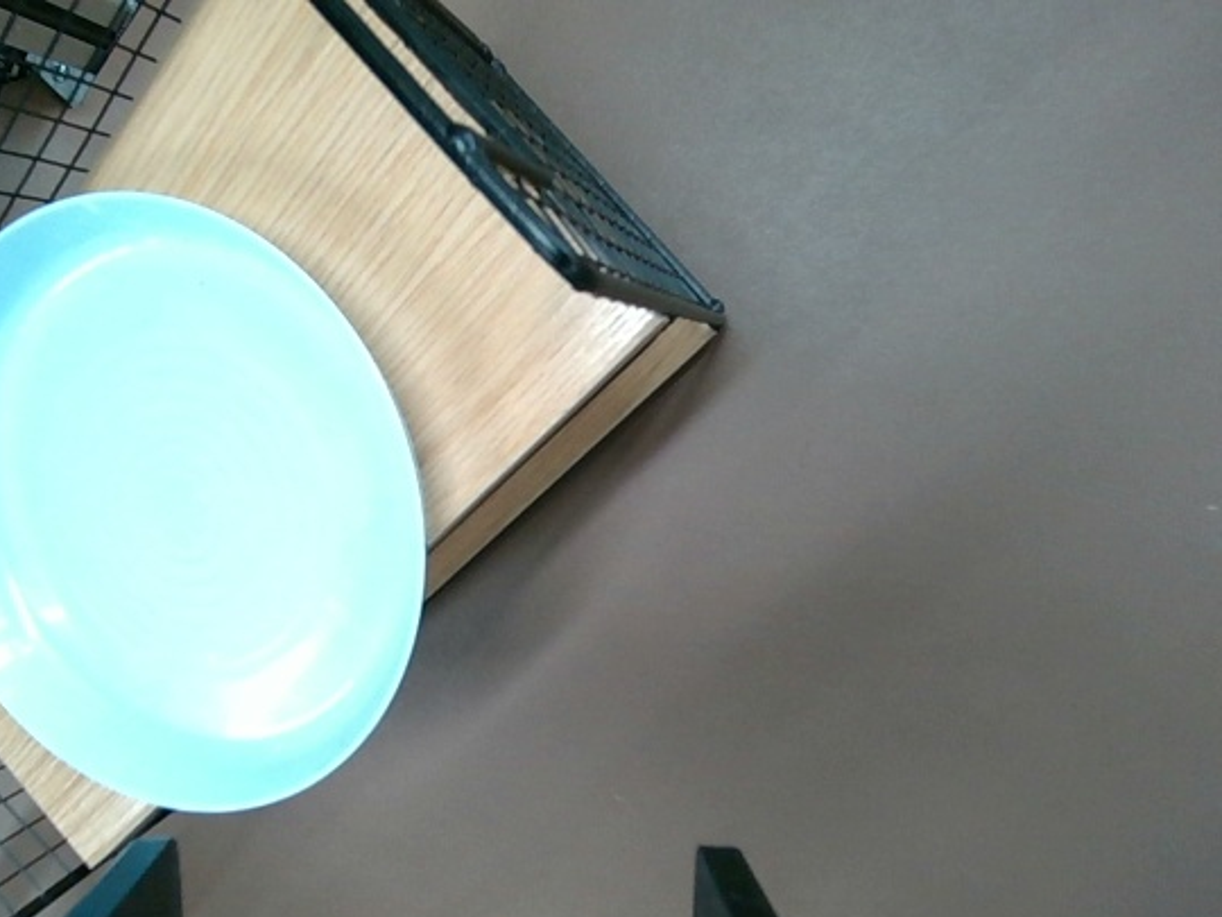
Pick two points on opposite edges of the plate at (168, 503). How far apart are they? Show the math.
Physical size ≈ 18.5 cm
Edges: (24, 219), (307, 784)
Size in pixels = √((307 - 24)² + (784 - 219)²) = 632 px
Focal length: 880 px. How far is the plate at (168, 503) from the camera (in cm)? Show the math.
Distance from the camera = focal length · physical size / size in pixels = 880 · 18.5 / 632 = 25.8 cm
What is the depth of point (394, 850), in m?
0.48
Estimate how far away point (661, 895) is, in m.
0.43
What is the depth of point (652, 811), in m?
0.42
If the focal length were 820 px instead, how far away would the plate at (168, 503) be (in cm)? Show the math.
Distance from the camera = focal length · physical size / size in pixels = 820 · 18.5 / 632 = 24.0 cm
